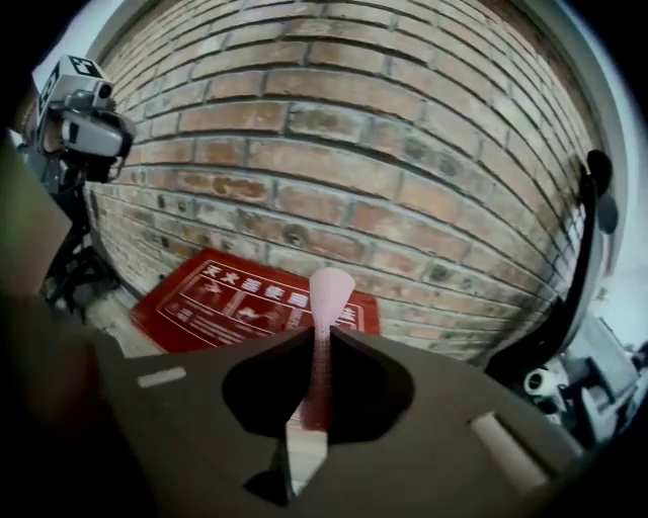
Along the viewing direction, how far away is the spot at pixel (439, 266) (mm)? Around 258 mm
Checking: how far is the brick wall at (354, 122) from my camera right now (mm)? Around 177 mm
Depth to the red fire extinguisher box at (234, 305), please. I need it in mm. Around 191 mm
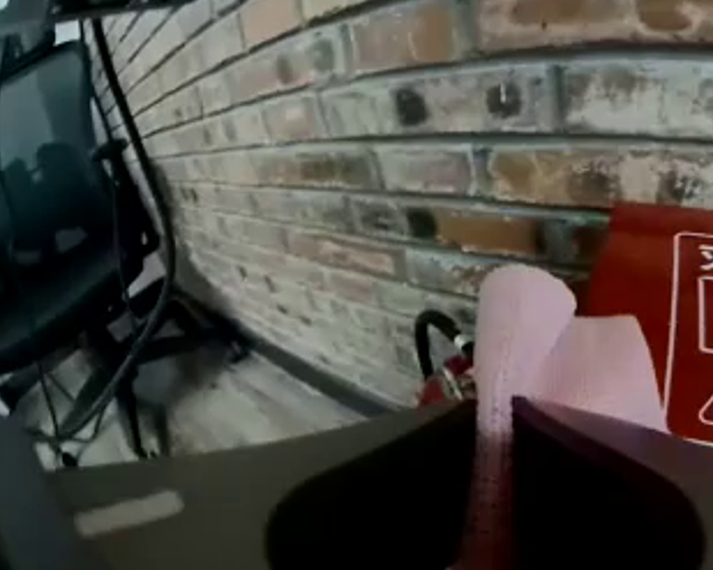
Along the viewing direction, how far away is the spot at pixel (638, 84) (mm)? Around 142 mm
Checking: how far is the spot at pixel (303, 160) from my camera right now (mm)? Around 427 mm
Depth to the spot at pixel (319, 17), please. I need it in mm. Around 292 mm
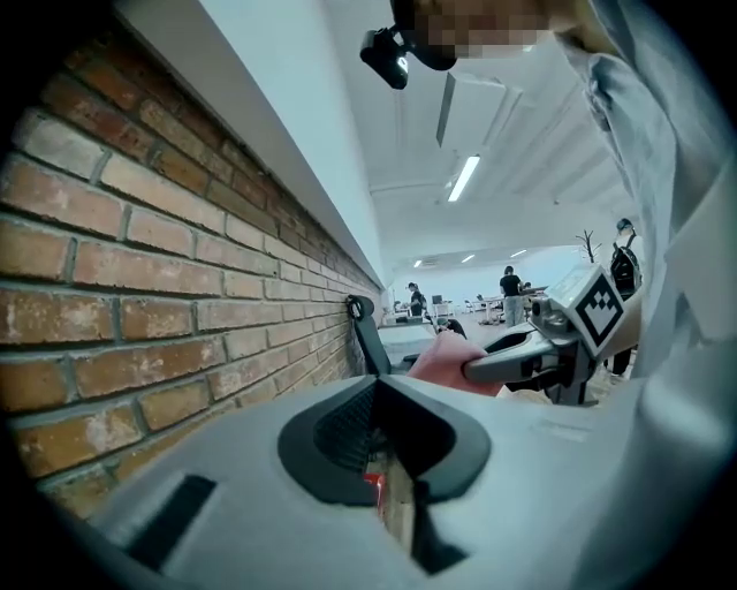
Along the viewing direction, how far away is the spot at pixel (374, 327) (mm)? Around 1336 mm
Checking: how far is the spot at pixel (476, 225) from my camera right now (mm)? Around 3817 mm
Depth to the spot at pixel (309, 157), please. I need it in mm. Around 361 mm
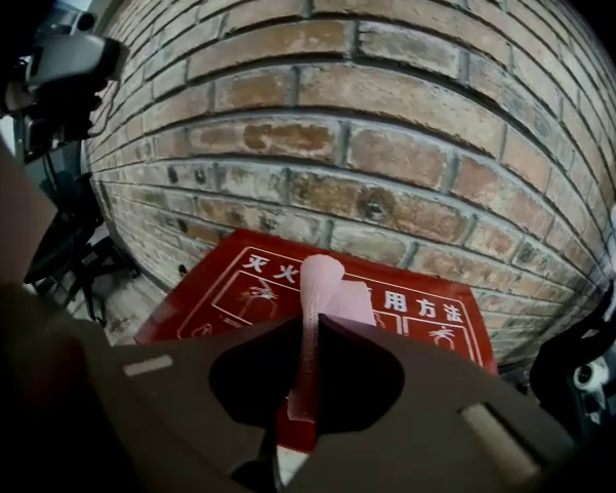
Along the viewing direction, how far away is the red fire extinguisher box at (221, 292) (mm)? Around 141 mm
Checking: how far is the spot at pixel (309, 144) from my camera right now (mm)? Around 156 mm
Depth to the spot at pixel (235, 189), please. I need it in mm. Around 212 mm
